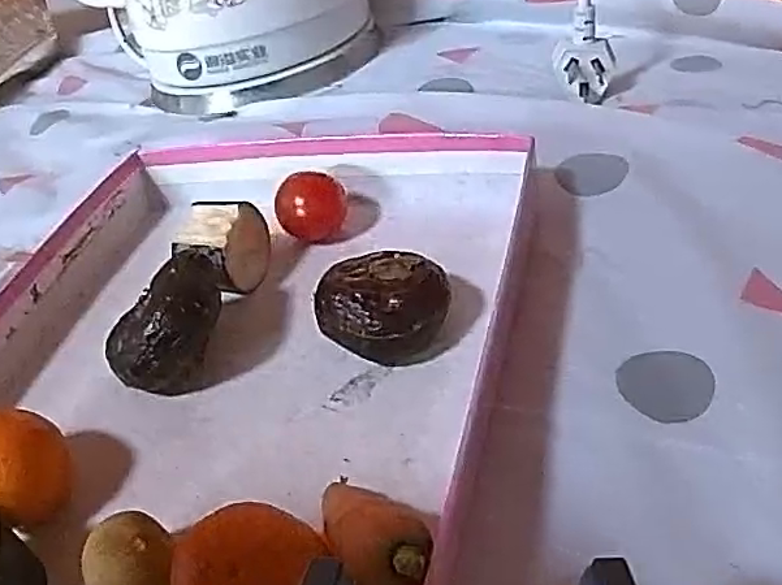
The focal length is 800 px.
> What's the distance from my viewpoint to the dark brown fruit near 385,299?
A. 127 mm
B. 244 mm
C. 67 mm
B
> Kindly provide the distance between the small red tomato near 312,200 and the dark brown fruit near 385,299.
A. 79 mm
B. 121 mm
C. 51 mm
A
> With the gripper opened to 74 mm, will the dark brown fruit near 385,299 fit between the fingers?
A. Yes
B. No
A
